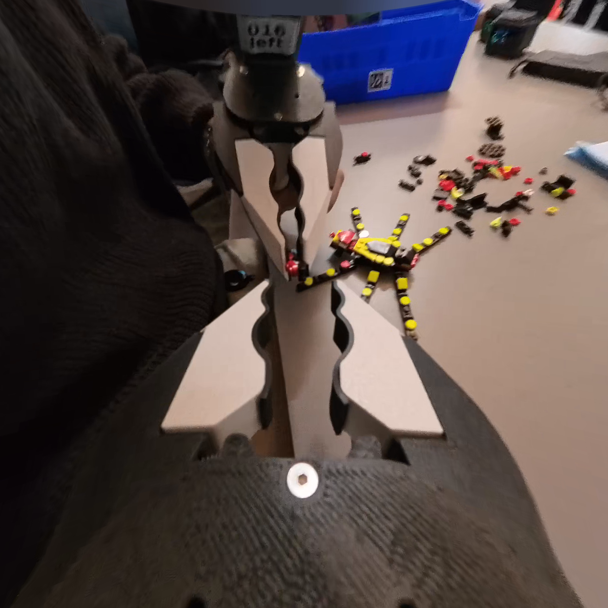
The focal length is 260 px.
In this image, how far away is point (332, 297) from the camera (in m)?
0.132

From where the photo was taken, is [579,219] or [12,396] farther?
[579,219]

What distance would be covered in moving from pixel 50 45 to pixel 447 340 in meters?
0.339

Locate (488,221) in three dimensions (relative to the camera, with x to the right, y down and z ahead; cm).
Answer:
(20.1, -9.0, 27.8)

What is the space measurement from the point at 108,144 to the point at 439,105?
51.0 centimetres

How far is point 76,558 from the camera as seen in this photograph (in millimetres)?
43

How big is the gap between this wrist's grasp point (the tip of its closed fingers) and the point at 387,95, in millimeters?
522

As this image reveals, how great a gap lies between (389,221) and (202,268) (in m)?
0.212

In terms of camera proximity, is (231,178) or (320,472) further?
(231,178)

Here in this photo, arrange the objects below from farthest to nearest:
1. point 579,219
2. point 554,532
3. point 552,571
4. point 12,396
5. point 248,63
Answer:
point 579,219
point 248,63
point 554,532
point 12,396
point 552,571

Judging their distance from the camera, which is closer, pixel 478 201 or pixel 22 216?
pixel 22 216

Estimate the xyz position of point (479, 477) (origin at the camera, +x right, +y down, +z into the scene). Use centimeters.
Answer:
(3.7, 3.7, 5.4)

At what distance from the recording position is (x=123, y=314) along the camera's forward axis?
179mm

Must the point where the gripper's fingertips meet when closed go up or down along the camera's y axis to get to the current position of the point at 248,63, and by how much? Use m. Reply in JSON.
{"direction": "up", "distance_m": 0.158}

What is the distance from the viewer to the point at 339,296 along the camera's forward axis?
12.0 cm

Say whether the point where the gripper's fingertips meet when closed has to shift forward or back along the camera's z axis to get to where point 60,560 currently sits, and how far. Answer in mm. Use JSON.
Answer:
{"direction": "back", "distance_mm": 109}

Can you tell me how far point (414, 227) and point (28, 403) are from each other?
1.097 ft

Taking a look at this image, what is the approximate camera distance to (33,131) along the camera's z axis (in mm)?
129

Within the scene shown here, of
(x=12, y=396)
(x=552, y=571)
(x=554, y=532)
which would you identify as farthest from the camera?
(x=554, y=532)

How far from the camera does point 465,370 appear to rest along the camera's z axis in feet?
0.641

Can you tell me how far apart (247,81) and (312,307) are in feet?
0.585

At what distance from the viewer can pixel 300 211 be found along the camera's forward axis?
0.570ft

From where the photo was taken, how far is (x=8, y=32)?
0.446ft

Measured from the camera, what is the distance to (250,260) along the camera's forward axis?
29.6cm

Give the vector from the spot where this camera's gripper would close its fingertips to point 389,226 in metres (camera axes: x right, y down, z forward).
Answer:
(0.098, -0.074, 0.139)

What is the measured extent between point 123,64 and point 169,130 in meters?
0.072

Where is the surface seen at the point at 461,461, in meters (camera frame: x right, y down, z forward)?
(0.035, 0.035, 0.056)
